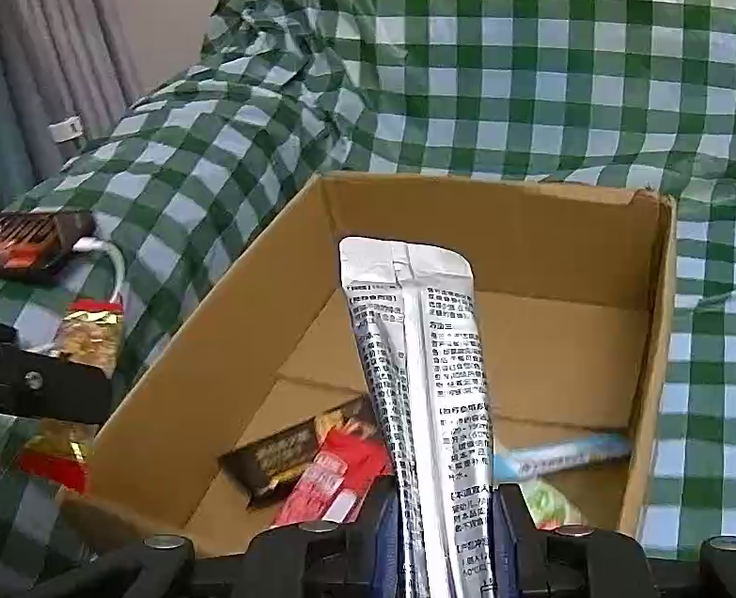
delta depth the spot at (39, 223) vs the cardboard box at (658, 361)? Roughly is fine. Write 'N/A' for anything that's not in the picture. -> 18cm
What's the camera depth reading for the silver sachet at (442, 455)? Roughly is fine. Write 'N/A' for anything that's not in the picture. -> 13cm
Locate a dark brown snack bar with one point. Write 'N/A' for anything that's not in the picture. -> (301, 450)
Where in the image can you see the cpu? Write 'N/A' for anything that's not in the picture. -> N/A
